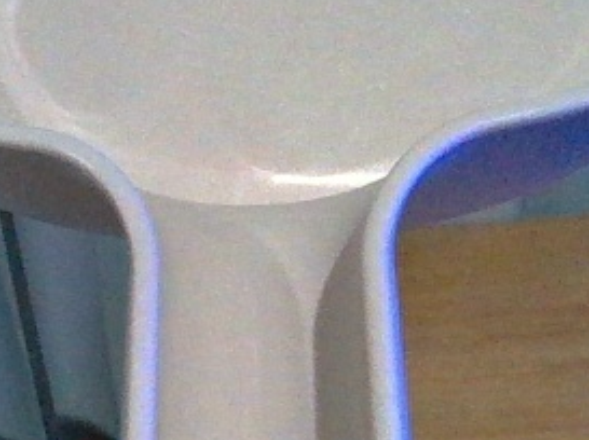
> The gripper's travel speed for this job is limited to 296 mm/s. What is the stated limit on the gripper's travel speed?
296 mm/s
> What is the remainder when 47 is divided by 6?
The remainder is 5.
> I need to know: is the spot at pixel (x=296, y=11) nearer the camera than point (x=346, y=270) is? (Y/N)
N.
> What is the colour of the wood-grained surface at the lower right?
The wood-grained surface is brown.
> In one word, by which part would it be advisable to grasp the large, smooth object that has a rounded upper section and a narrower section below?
Stem
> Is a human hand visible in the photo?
No, none is visible.
